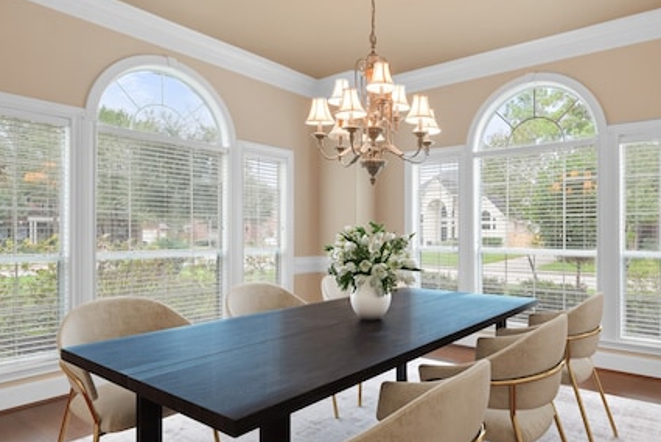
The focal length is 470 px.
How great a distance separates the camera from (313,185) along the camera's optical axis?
567 cm

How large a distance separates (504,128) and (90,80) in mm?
3610

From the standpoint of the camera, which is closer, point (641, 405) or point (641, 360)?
point (641, 405)

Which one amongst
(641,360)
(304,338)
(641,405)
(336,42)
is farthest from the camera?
(336,42)

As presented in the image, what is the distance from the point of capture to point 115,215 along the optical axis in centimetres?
397

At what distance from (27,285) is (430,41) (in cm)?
377

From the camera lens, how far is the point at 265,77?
5.10 metres

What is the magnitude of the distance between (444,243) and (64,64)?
364 cm

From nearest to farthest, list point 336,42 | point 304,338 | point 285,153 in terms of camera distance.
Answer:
point 304,338, point 336,42, point 285,153

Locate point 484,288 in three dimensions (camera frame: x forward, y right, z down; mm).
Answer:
(4644, 1586, 695)

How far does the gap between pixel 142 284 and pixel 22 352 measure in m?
0.94

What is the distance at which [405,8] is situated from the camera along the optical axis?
3710 mm

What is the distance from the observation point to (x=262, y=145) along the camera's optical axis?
16.6 feet

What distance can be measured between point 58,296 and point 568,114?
447 centimetres

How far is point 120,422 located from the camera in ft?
6.50

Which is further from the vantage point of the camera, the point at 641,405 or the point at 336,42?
the point at 336,42

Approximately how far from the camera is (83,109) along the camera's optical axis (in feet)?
12.4

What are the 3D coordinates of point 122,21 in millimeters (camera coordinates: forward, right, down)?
(3993, -1624, -1574)

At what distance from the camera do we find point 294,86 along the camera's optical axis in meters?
5.40

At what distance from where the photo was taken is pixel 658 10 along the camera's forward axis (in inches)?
140

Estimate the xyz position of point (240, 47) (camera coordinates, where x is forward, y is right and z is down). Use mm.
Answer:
(4692, -837, -1651)

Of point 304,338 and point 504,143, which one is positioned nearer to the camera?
point 304,338

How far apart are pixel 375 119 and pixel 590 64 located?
2514 mm
